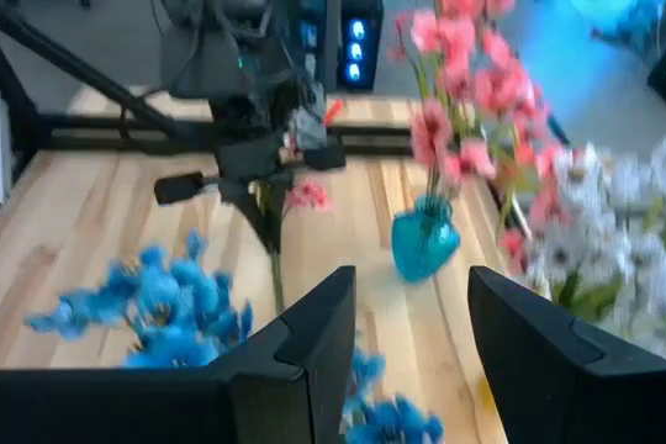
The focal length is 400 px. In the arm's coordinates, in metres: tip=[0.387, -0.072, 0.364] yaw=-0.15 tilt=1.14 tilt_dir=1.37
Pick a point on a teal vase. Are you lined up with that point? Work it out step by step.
Teal vase: at (426, 236)
Where the gripper would land if lowered straight down: (381, 407)
Error right in the picture ≈ 0.073 m
Error up in the picture ≈ 0.263 m
Picture right, in the arm's axes = (cos(yaw), sin(yaw)) = (cos(-0.15), sin(-0.15)) = (0.989, -0.149)
Picture up, in the arm's axes = (-sin(yaw), cos(yaw)) = (0.149, 0.989)
Move = error right * picture right + error up * picture up = 0.073 * (0.989, -0.149) + 0.263 * (0.149, 0.989) = (0.111, 0.249) m
Goal = tip + move = (0.387, -0.072) + (0.111, 0.249) = (0.498, 0.177) m
Length of the move = sqrt(0.111^2 + 0.249^2) = 0.273 m
Lined up (within 0.02 m)? 0.273 >= 0.02, so no
